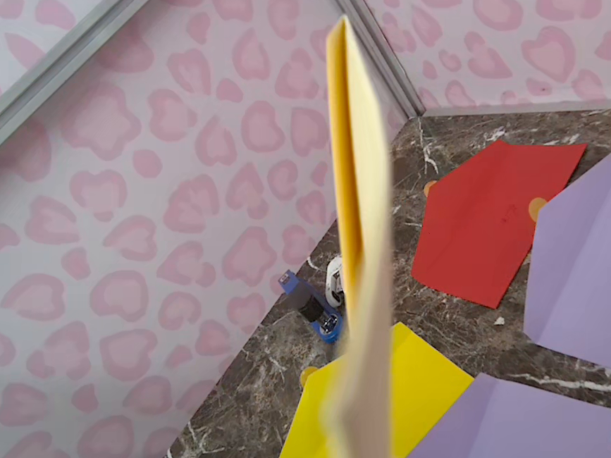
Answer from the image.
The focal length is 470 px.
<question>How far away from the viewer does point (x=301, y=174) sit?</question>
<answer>Roughly 0.790m.</answer>
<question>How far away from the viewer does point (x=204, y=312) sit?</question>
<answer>Roughly 0.746m.</answer>
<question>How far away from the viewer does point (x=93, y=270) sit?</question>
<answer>Roughly 0.669m.</answer>
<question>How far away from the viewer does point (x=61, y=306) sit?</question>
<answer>Roughly 0.657m.</answer>
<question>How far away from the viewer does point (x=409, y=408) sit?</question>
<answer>Roughly 0.457m.</answer>
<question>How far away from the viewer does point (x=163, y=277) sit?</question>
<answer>Roughly 0.710m.</answer>
